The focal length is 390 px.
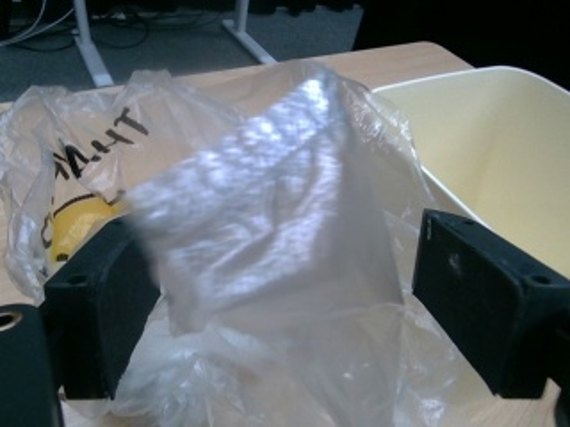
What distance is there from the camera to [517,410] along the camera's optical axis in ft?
0.851

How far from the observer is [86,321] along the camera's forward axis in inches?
2.48

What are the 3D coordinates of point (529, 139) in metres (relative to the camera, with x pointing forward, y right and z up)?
(0.283, 0.169, 0.051)

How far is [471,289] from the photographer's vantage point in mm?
82

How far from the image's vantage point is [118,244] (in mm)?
76

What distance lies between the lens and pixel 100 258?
2.76 inches

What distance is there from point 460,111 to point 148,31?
1.897 metres

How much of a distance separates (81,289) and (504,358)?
76 mm

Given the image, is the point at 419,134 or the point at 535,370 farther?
the point at 419,134

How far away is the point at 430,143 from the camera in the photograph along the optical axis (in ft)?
0.941

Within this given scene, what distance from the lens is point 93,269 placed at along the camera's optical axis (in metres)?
0.066

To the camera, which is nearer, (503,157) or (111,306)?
(111,306)

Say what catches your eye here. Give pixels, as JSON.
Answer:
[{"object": "film", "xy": [273, 221]}]

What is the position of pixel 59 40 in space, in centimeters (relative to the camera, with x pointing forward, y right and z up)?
(160.8, -99.2, 76.6)

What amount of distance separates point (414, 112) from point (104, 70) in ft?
5.057

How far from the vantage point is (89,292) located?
62 mm

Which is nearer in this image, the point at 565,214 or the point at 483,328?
the point at 483,328

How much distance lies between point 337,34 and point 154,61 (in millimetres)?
1099
